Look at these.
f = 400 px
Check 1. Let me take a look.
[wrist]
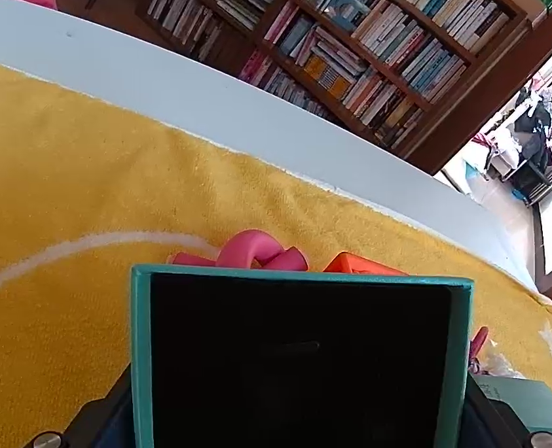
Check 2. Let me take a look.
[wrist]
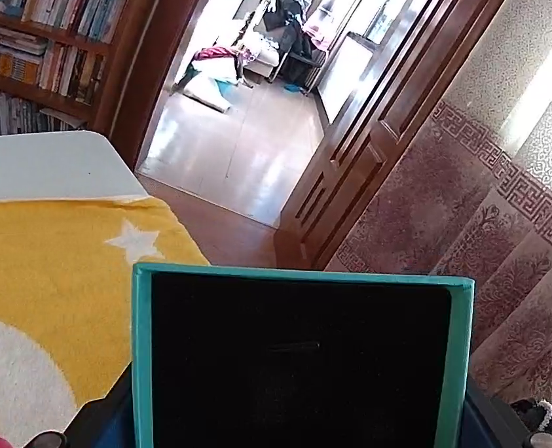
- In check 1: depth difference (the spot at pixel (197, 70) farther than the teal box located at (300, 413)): 0.300 metres
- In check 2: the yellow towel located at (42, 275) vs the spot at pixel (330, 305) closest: the spot at pixel (330, 305)
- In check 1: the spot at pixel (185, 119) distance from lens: 0.311 metres
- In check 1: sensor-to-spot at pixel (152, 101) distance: 0.305 metres
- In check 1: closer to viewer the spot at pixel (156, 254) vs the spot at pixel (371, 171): the spot at pixel (156, 254)
